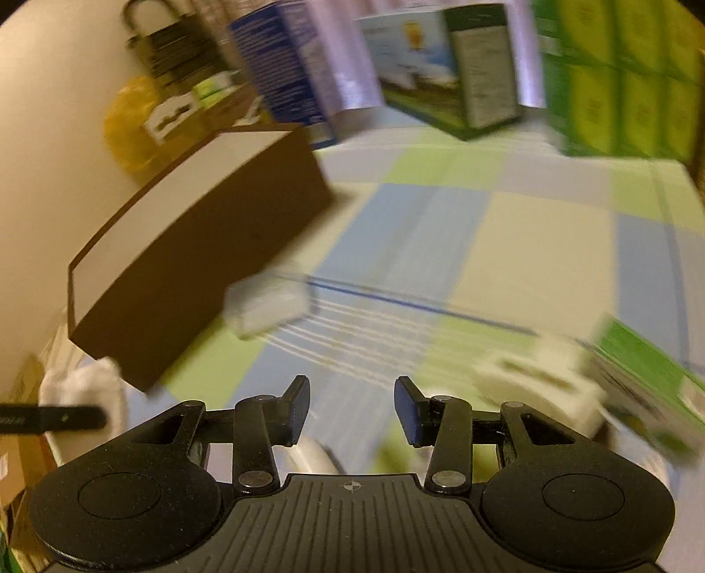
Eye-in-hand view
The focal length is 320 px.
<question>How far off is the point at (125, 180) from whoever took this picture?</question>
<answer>I'd estimate 134.1 centimetres.</answer>
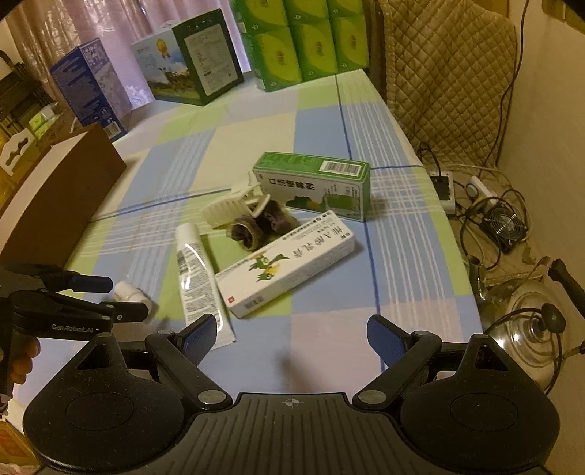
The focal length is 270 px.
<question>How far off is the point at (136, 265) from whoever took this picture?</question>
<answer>I'd estimate 30.9 centimetres.</answer>
